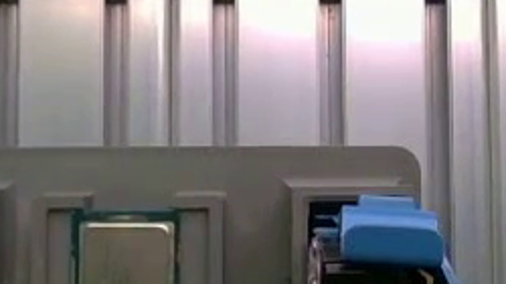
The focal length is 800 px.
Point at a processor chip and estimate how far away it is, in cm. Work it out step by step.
Pixel: (124, 250)
Edge pixels: (75, 267), (175, 267)
Size in pixels = 175 − 75 = 100 px
Physical size ≈ 3.3 cm
Distance from the camera = focal length × physical size ÷ size in pixels = 800 × 3.3 ÷ 100 = 26.4 cm
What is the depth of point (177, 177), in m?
0.285
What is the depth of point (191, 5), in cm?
29.7
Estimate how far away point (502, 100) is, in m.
0.302
